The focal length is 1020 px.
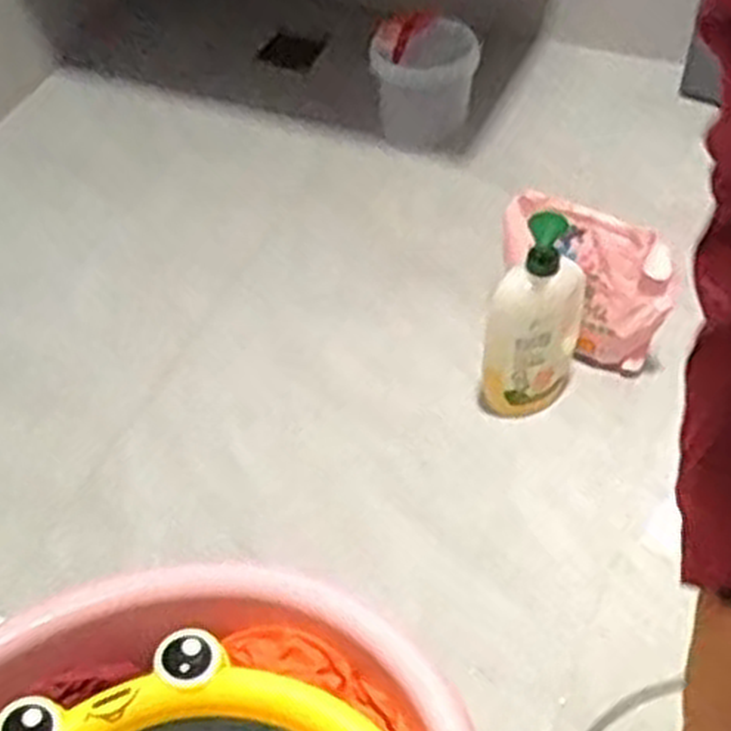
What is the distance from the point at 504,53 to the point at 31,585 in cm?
107.9

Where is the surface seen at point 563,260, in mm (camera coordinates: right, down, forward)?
(208, -107, 1095)

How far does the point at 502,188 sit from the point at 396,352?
37.3cm

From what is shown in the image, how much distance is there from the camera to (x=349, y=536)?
3.684 ft

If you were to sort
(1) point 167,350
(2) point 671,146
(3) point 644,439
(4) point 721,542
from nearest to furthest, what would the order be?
(4) point 721,542, (3) point 644,439, (1) point 167,350, (2) point 671,146

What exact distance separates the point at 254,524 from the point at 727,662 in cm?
83.3

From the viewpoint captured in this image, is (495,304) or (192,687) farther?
(495,304)

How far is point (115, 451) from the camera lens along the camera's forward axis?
117.1 centimetres

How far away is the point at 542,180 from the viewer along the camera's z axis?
1.555 m

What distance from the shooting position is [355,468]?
1.196 meters

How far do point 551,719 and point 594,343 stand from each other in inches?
18.12

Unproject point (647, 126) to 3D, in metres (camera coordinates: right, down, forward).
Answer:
(0.423, -0.352, 1.594)

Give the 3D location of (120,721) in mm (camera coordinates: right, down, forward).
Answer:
(-154, 223, 614)

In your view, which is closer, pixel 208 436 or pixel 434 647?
pixel 434 647

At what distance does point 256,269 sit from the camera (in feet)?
4.546

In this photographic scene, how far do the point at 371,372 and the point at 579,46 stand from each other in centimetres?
66.9

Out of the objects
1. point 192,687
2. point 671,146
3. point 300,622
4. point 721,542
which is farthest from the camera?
point 671,146

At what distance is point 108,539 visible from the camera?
43.09 inches

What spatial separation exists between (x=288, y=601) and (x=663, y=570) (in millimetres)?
486

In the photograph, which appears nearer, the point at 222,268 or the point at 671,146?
the point at 222,268

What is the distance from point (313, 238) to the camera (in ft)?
4.739

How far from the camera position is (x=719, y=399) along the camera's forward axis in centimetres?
33.3

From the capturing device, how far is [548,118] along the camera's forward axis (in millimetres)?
1580
